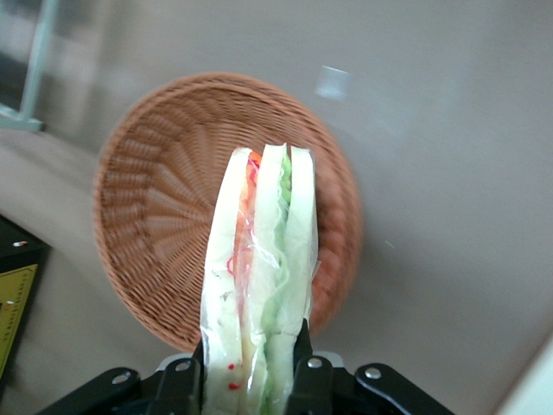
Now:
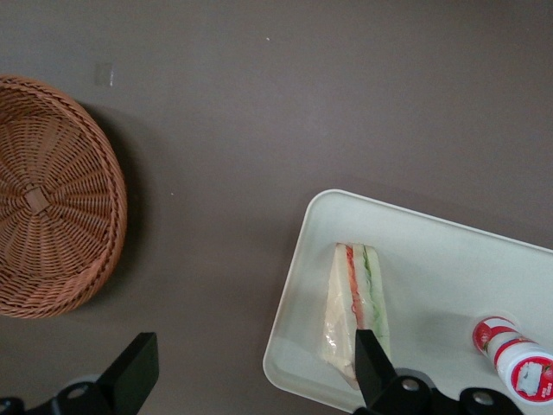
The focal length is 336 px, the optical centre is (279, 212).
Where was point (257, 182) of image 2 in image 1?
[512, 254]
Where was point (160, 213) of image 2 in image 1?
[370, 263]
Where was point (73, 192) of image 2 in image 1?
hidden
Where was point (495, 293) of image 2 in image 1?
out of view
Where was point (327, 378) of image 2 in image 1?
out of view
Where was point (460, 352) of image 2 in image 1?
out of view
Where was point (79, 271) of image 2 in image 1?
hidden
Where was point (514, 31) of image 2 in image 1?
out of view
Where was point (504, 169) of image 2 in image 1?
out of view
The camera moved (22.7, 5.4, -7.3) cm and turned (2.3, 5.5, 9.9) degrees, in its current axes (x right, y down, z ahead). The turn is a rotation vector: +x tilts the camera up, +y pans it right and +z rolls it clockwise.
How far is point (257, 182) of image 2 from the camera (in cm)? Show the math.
Match in image 1: (512, 254)
Lens distortion: small
With the camera's turn undone = (512, 254) rotated by (-2.3, -5.5, -9.9) degrees = (472, 229)
Shift in x = 472 - 257 = 215 px
Pixels from centre = 472 - 279 = 193 px
Depth = (focal length × move right - pixels from centre × move ahead) / shift = (336 × 22.7 - 193 × (-7.3)) / 215 = (7627.2 - (-1408.9)) / 215 = 9036.1 / 215 = 42.0 cm
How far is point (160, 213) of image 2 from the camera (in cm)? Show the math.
Match in image 1: (370, 263)
Lens distortion: small
With the camera's turn undone = (370, 263) rotated by (-2.3, -5.5, -9.9) degrees = (345, 262)
Shift in x = 345 - 160 = 185 px
Pixels from centre = 345 - 279 = 66 px
Depth = (focal length × move right - pixels from centre × move ahead) / shift = (336 × 22.7 - 66 × (-7.3)) / 185 = (7627.2 - (-481.8)) / 185 = 8109 / 185 = 43.8 cm
